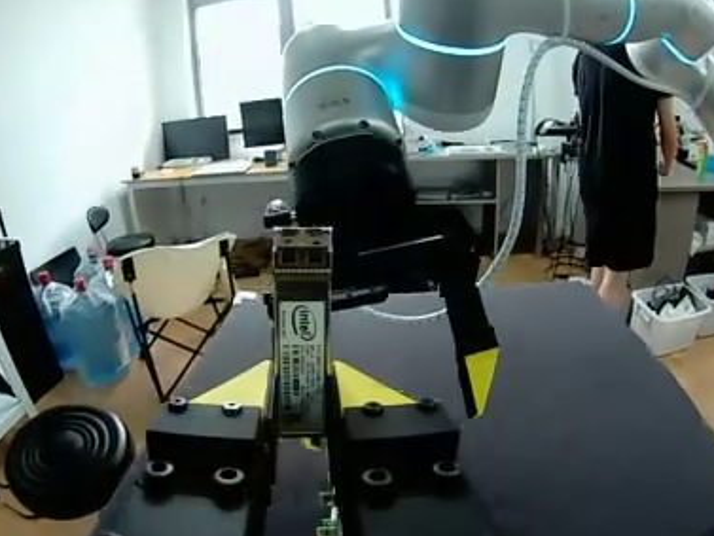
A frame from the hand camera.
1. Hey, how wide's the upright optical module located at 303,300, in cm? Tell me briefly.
About 1.6cm.
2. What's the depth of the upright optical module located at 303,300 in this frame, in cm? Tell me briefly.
Around 10.9cm.
